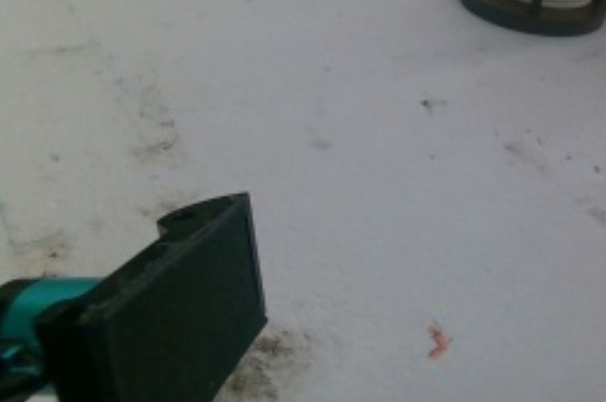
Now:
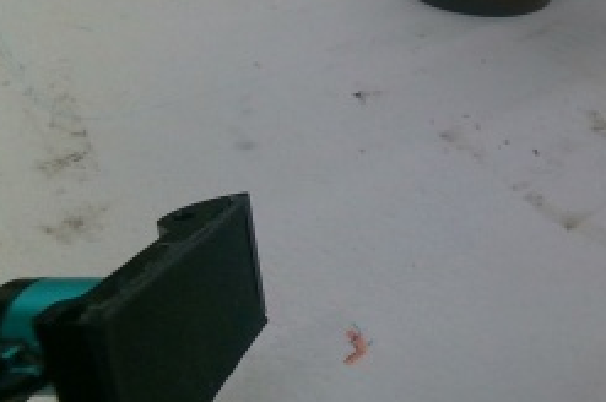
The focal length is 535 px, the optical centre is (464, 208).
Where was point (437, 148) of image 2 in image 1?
[503, 159]
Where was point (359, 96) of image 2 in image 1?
[426, 105]
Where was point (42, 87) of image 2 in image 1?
[130, 77]
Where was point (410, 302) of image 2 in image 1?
[487, 304]
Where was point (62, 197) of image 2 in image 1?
[155, 182]
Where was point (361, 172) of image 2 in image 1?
[433, 177]
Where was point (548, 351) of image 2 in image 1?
out of view
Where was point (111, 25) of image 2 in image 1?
[190, 23]
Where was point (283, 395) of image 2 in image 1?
[372, 383]
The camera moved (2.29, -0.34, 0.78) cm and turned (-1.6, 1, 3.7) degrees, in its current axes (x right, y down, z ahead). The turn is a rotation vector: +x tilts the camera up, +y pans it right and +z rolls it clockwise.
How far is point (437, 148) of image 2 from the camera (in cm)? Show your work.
Same point in image 1: (503, 159)
Lens distortion: small
Corrected for the turn = (503, 159) rotated by (1.6, -1, -3.7) degrees = (490, 142)
Parallax in x = 490 - 437 = 53 px
Pixels from centre = 490 - 464 = 26 px
Depth = (focal length * move right - pixels from centre * move ahead) / parallax = (535 * 2.29 - 26 * 0.78) / 53 = (1225.15 - 20.28) / 53 = 1204.87 / 53 = 22.7 cm
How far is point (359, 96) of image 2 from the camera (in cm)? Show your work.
Same point in image 1: (426, 105)
Lens distortion: small
Corrected for the turn = (426, 105) rotated by (1.6, -1, -3.7) degrees = (409, 92)
Parallax in x = 409 - 359 = 50 px
Pixels from centre = 409 - 464 = -55 px
Depth = (focal length * move right - pixels from centre * move ahead) / parallax = (535 * 2.29 - (-55) * 0.78) / 50 = (1225.15 - (-42.9)) / 50 = 1268.05 / 50 = 25.4 cm
